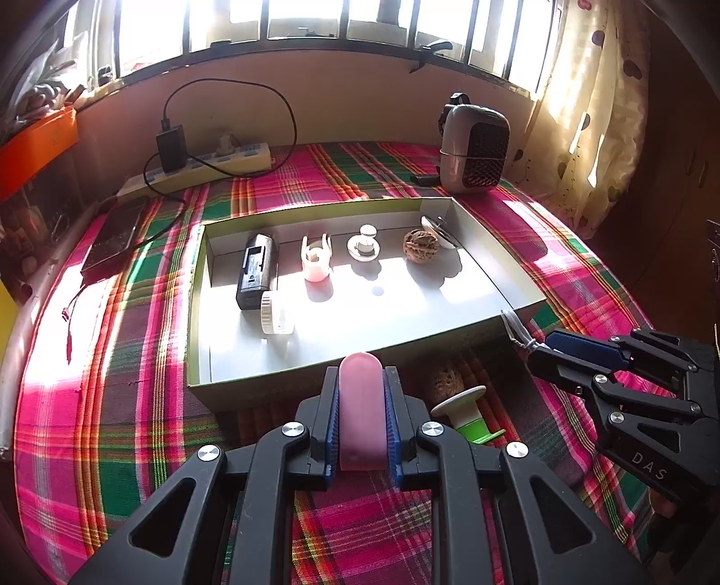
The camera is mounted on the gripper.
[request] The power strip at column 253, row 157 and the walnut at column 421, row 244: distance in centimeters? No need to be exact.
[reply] about 29 centimeters
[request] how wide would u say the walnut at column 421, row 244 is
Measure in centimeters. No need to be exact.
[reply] about 3 centimeters
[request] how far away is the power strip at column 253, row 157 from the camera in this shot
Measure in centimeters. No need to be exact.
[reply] about 34 centimeters
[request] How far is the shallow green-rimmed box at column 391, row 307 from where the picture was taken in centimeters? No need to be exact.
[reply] about 20 centimeters
